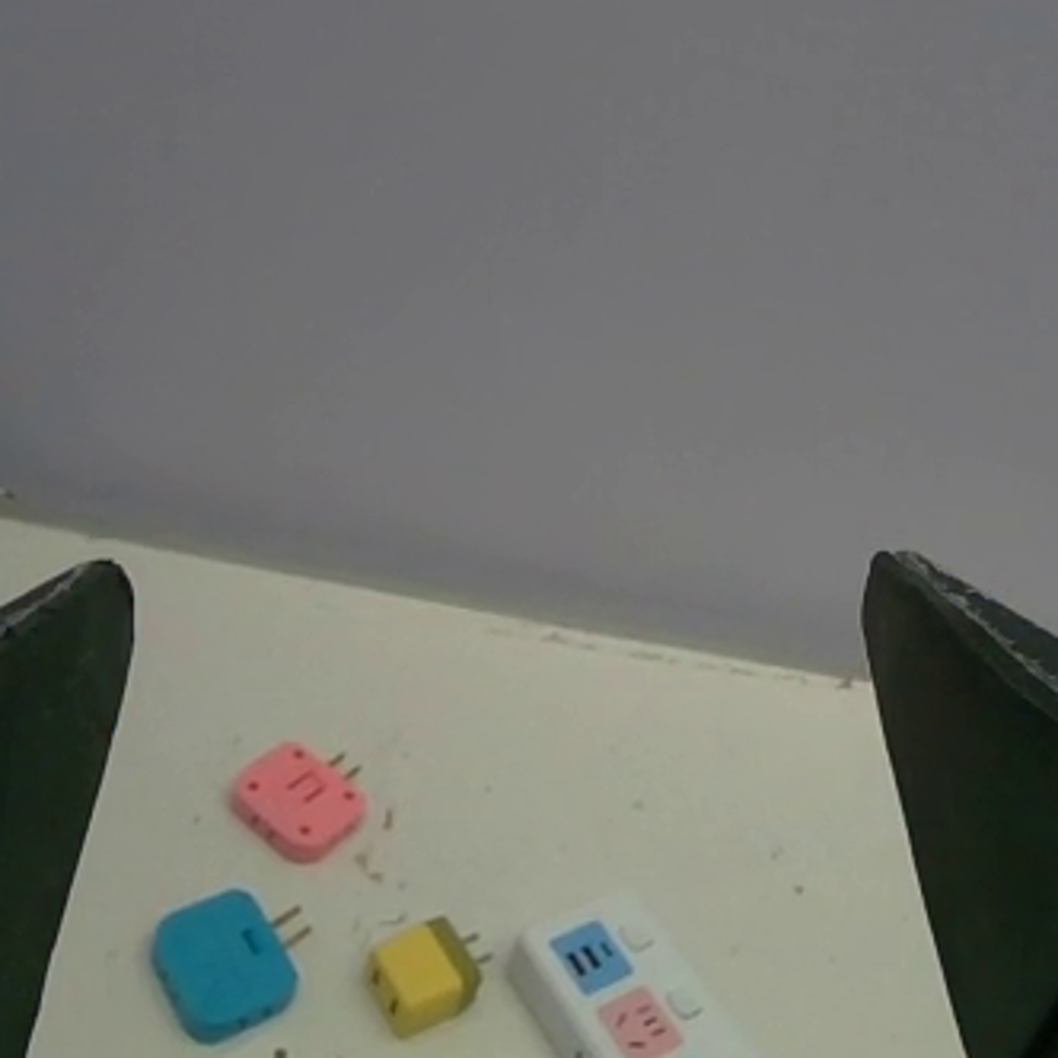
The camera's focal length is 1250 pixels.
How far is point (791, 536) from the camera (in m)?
0.930
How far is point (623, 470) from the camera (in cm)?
89.0
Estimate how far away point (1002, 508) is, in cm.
93.1
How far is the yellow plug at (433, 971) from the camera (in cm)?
60.0
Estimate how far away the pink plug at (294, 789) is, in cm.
71.4
